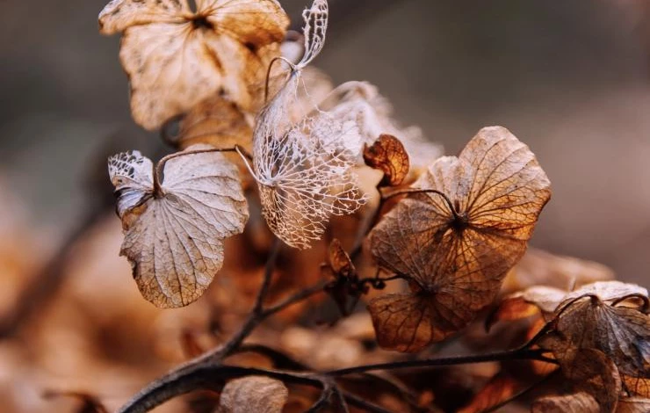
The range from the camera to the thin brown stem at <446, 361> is 154 mm.
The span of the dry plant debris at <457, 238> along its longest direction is 36 mm.
